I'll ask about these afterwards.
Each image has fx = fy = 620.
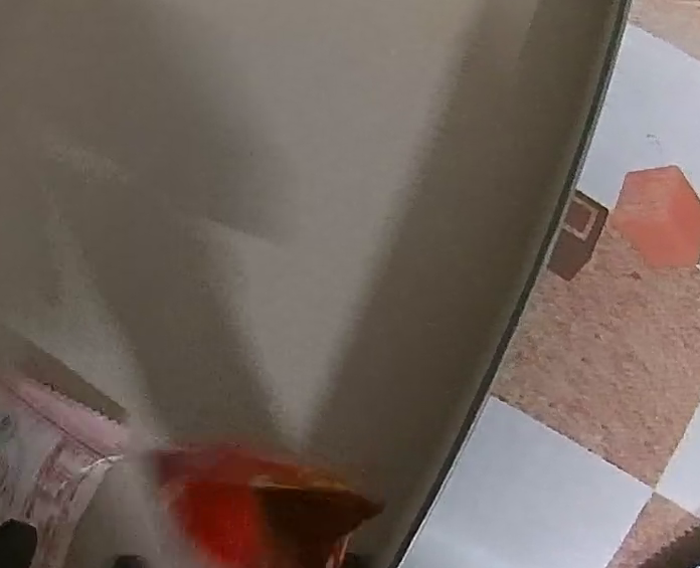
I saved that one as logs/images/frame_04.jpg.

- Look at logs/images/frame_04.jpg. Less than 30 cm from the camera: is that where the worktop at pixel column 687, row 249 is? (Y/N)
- Y
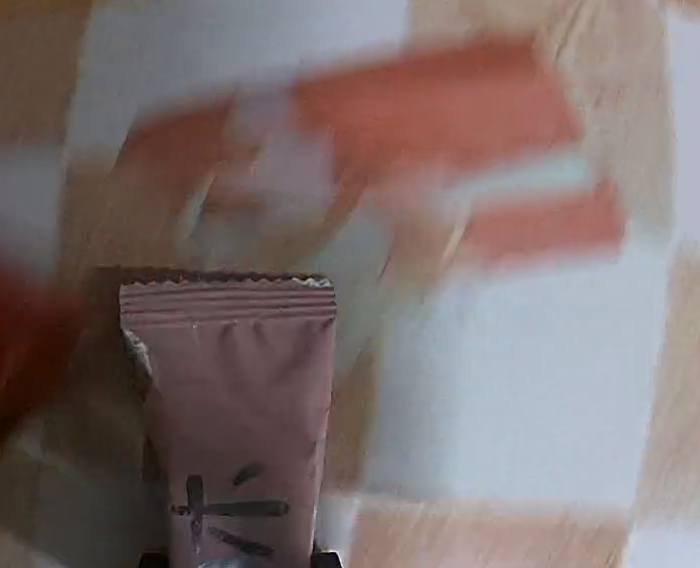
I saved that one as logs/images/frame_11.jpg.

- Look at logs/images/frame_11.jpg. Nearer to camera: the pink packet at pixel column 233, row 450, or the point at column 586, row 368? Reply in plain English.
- The pink packet at pixel column 233, row 450, I think.
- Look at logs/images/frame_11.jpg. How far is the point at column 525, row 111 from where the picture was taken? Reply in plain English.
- The depth is 13.1 cm.
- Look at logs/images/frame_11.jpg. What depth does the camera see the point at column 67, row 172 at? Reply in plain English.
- Its depth is about 11.9 cm.
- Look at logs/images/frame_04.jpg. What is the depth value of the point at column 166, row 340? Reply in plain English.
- The point at column 166, row 340 sits about 18.7 cm away.
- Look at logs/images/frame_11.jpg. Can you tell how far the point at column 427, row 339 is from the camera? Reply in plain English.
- It's about 12.5 cm away.
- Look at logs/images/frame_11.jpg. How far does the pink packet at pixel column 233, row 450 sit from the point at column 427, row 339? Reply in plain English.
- Looks like 4.5 cm.
